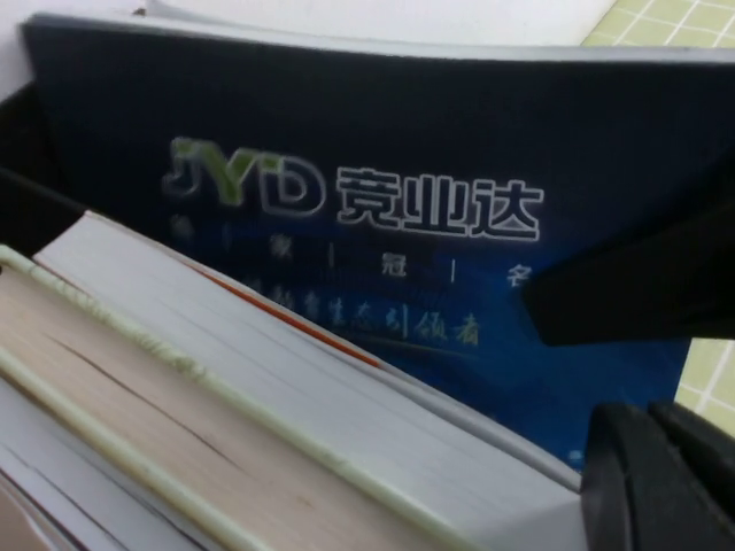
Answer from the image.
Q1. Give the depth of the spot at pixel (120, 519) relative to the camera. In m, please. Number only.
A1. 0.119

Q2. Give me the range from the camera to the spot at pixel (589, 467). In m, please. Number only.
A2. 0.114

Q3. Can you tell how far the spot at pixel (97, 386) is from the camera? In m, please. Number only.
A3. 0.135

Q4. So how far away from us is the spot at pixel (54, 483) in this picture? In m, please. Number only.
A4. 0.125

Q5. Which one's nearer, the spot at pixel (658, 534) or the spot at pixel (110, 365)?
A5. spot at pixel (658, 534)

Q6. How far do you reckon the spot at pixel (97, 386) is from the spot at pixel (658, 534)? In m, please. Number only.
A6. 0.102

Q7. In this picture, how far from the camera is the spot at pixel (107, 454)? In m, please. Number only.
A7. 0.125

